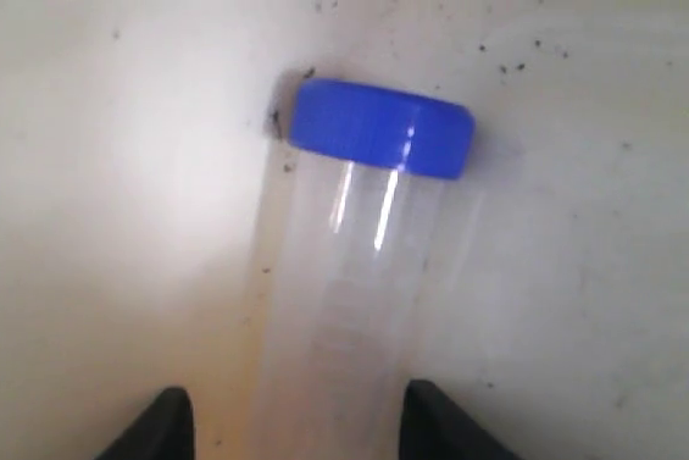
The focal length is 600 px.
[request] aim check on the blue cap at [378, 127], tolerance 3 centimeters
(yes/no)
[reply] no
